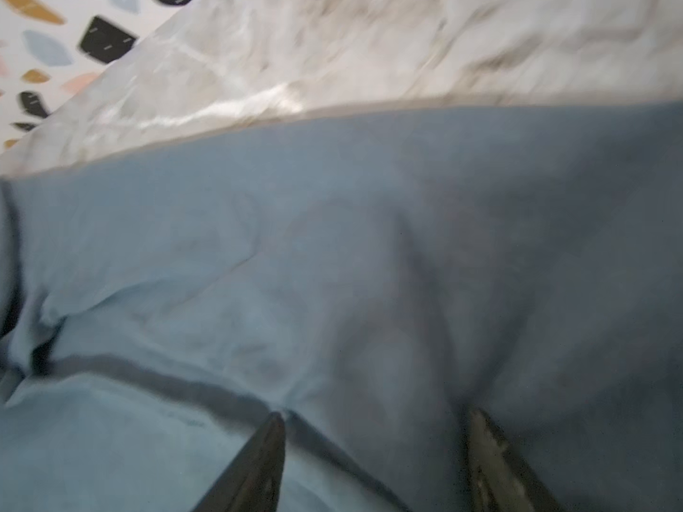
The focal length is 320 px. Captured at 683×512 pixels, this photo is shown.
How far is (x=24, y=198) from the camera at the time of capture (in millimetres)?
338

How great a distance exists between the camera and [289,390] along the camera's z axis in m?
0.131

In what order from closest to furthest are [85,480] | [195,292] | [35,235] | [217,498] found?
1. [217,498]
2. [195,292]
3. [85,480]
4. [35,235]

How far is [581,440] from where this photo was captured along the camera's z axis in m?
0.080

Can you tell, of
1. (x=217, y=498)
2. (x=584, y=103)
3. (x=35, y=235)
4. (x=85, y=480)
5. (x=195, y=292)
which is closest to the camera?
(x=217, y=498)

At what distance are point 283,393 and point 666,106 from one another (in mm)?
154

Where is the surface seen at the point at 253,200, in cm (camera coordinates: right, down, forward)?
(-4.3, -2.6, 16.5)

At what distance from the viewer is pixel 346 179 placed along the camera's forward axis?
0.135 meters

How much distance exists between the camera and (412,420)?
10.3 cm

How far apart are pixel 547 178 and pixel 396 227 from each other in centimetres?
5.2

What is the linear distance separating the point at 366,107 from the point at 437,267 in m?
0.073

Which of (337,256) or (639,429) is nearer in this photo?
(639,429)

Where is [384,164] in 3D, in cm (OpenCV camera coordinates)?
(1.8, -3.4, 12.5)

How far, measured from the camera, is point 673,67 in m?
0.078

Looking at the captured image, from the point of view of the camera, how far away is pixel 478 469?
8.3 cm

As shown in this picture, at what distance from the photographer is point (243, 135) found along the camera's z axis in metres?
0.176

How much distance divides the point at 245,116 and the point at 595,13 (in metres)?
0.161

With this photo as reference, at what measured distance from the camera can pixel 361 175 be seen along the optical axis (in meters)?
0.131

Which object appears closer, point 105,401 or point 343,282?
point 343,282

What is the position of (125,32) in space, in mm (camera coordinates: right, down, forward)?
(-188, -187, 301)

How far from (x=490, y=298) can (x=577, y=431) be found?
0.129 feet

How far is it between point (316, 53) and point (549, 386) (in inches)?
6.43

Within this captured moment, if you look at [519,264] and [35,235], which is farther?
[35,235]
